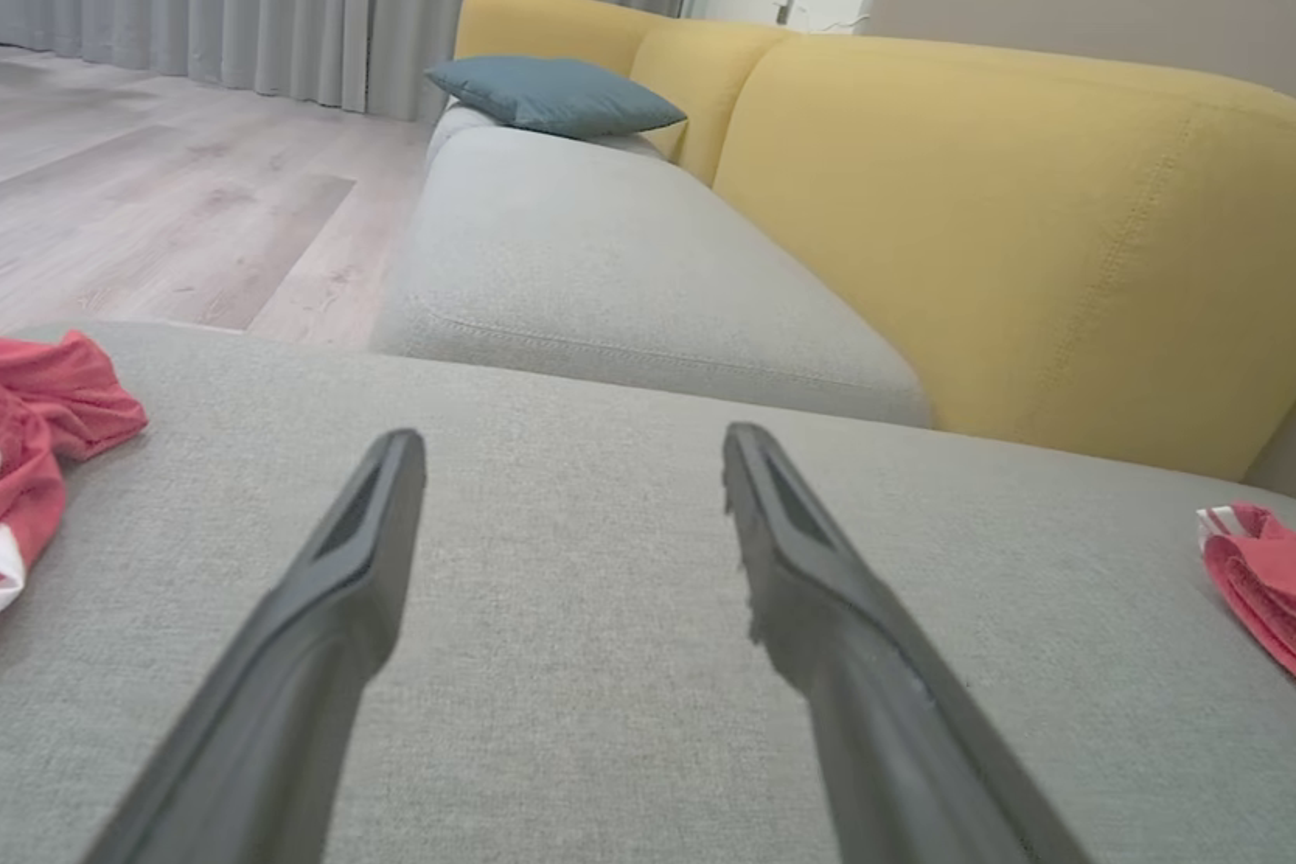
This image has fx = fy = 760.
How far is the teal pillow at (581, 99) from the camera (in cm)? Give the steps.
Real size ≈ 55.2 cm
Endpoints: (445, 90), (672, 105)
Apparent size = √((672 - 445)² + (105 - 90)²) = 227 px
Depth = focal length · real size / apparent size = 760 · 55.2 / 227 = 184.8 cm
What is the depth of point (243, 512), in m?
0.321
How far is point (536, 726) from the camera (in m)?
0.254
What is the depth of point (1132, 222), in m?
0.649
